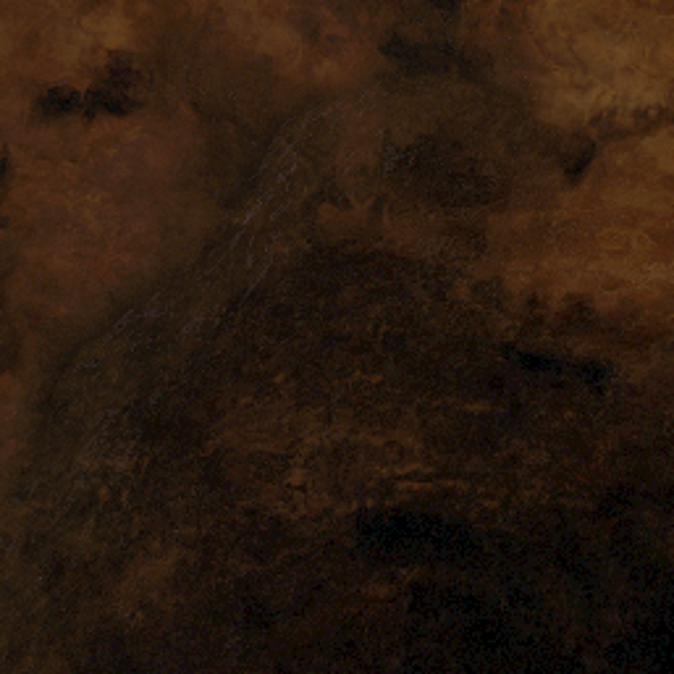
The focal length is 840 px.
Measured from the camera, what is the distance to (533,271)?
363 cm

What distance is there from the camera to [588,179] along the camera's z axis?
12.6 feet

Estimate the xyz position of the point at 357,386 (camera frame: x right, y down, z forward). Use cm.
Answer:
(10, 20, 365)

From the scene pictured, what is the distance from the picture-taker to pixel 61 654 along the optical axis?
3.63 m

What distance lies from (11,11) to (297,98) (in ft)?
5.79

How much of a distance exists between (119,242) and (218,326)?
0.88m

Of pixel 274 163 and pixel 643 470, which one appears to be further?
pixel 274 163

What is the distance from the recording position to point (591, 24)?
147 inches

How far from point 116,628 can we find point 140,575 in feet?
0.64

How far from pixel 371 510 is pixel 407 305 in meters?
0.93

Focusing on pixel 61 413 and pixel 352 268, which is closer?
pixel 352 268

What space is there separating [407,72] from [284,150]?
920 mm

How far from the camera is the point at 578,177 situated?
3891 mm

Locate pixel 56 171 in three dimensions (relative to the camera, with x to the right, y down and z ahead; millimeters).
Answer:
(-1462, -894, 4610)

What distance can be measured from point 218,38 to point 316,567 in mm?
3230

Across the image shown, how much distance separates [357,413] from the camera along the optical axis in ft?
11.7

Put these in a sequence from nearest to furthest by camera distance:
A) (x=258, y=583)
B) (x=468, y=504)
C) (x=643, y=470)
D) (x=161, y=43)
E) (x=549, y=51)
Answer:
(x=643, y=470) < (x=468, y=504) < (x=258, y=583) < (x=549, y=51) < (x=161, y=43)

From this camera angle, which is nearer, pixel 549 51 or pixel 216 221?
pixel 549 51

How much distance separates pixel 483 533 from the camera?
119 inches

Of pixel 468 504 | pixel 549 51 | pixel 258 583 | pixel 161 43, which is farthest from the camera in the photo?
pixel 161 43

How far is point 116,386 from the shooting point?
4506 mm

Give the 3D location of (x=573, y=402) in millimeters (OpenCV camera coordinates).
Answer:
(906, 247, 3184)

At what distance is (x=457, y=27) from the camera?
463cm
